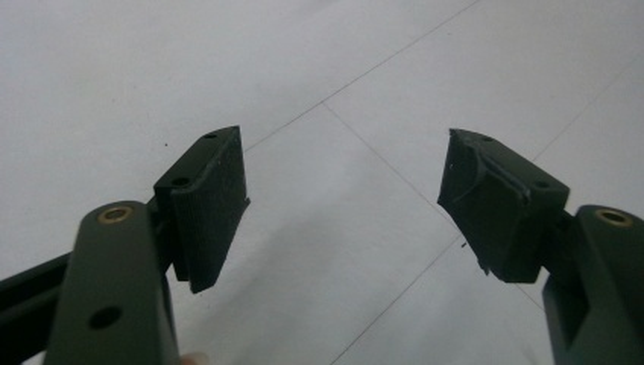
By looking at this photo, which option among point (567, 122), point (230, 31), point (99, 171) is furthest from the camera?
point (230, 31)

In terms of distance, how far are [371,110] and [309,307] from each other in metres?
0.101

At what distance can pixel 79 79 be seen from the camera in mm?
171

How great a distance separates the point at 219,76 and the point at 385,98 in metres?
0.089

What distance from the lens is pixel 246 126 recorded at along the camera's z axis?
16.2 cm

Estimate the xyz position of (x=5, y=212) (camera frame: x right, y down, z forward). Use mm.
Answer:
(-131, 12, 136)

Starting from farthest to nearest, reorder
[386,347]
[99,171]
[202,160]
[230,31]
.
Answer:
[230,31]
[99,171]
[386,347]
[202,160]

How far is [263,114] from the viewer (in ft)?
0.545

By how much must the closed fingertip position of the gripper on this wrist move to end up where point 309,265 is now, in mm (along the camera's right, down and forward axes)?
(-10, 38, 24)

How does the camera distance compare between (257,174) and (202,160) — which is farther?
(257,174)

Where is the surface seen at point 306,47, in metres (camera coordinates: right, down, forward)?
(-0.009, -0.078, 0.190)

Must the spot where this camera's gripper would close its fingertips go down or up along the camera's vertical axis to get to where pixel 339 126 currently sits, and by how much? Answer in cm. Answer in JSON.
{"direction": "up", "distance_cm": 2.3}

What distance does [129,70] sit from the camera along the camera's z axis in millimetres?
176

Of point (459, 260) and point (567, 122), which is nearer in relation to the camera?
point (459, 260)

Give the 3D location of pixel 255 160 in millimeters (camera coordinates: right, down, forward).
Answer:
(-31, -10, 154)

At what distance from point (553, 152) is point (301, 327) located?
145mm

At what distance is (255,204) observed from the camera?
143mm

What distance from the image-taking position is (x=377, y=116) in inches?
6.64

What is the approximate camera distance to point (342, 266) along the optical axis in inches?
5.21

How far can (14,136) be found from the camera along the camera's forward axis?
15.3 centimetres

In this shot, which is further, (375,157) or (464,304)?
(375,157)

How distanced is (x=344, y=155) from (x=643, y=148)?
0.491 feet

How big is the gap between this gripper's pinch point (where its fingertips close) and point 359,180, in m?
0.045

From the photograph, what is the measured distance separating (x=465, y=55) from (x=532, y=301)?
0.136 m

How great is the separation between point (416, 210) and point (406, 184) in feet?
0.043

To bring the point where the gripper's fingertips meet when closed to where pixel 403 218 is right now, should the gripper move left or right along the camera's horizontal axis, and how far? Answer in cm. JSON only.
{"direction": "right", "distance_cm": 3.0}

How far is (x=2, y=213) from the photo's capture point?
0.136 m
